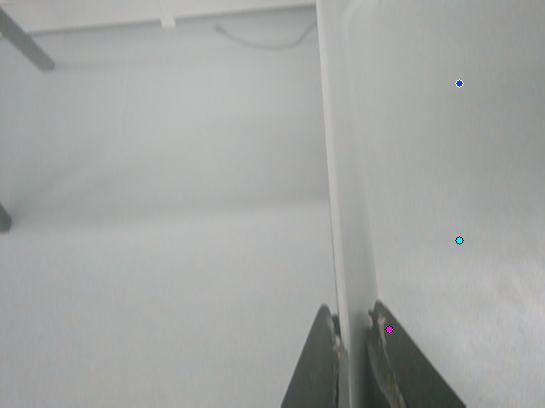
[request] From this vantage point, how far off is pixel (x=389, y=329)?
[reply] 8.2 cm
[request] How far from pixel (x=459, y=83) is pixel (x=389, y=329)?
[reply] 9.2 cm
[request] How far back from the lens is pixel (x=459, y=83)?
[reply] 14.2 cm
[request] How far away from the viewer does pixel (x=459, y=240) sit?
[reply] 11.4 cm
